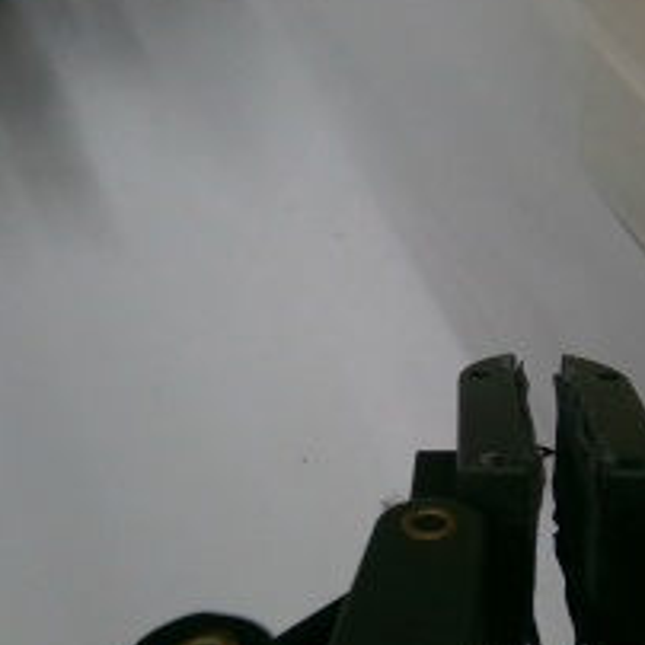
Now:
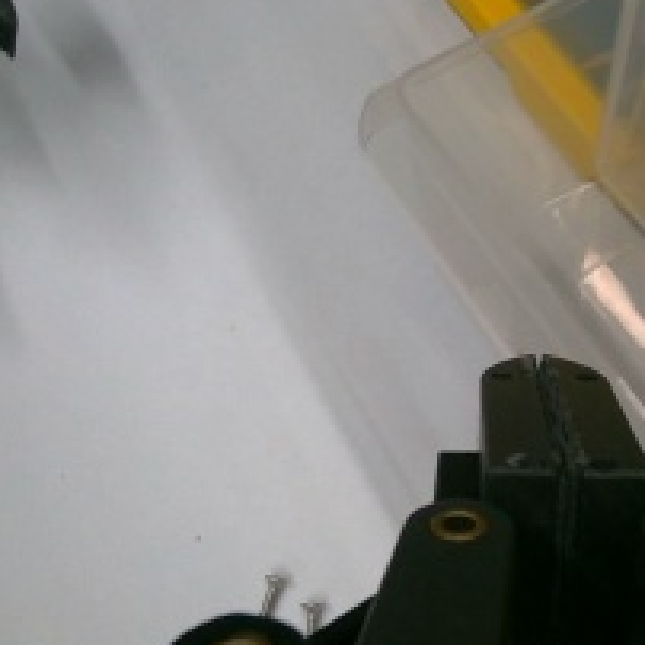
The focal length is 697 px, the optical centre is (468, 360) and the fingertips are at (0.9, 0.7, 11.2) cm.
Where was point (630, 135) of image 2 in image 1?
out of view
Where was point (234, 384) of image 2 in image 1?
[342, 294]
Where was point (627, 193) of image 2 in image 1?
out of view
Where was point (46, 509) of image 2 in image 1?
[139, 424]
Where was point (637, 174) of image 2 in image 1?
out of view
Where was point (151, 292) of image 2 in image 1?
[250, 195]
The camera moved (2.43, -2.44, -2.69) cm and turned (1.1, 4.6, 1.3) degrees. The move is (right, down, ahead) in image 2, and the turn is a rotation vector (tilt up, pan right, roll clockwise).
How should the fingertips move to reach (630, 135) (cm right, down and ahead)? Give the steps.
Same point in image 1: out of view, so can't triangulate
Depth by eye ~ 21.3 cm
Right of the camera = (x - centre x) * depth / focal length = (630 - 468) * 21.3 / 697 = 5.0 cm
Down from the camera = (y - centre y) * depth / focal length = (135 - 360) * 21.3 / 697 = -6.9 cm
From the fingertips = (right, down, depth) - fingertips = (5.0, -6.9, 21.3) - (0.9, 0.7, 11.2) = (4.1, -7.6, 10.1) cm
Between the fingers? no
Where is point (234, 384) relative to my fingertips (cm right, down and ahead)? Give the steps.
Same point in image 1: (342, 294)
Lens distortion: small
Corrected for the turn = (342, 294) rotated by (-1.1, -4.6, -1.3) degrees = (282, 310)
Shift in y = 310 - 384 = -74 px
Pixels from centre = 310 - 360 = -50 px
Depth = (focal length * move down - pixels from centre * move ahead) / shift = (697 * (-2.44) - (-50) * (-2.69)) / (-74) = (-1700.68 - 134.5) / (-74) = -1835.18 / (-74) = 24.8 cm
Right of the camera = (x - centre x) * depth / focal length = (234 - 468) * 24.8 / 697 = -8.3 cm
Down from the camera = (y - centre y) * depth / focal length = (384 - 360) * 24.8 / 697 = 0.9 cm
From the fingertips = (right, down, depth) - fingertips = (-8.3, 0.9, 24.8) - (0.9, 0.7, 11.2) = (-9.2, 0.2, 13.6) cm
Between the fingers? no
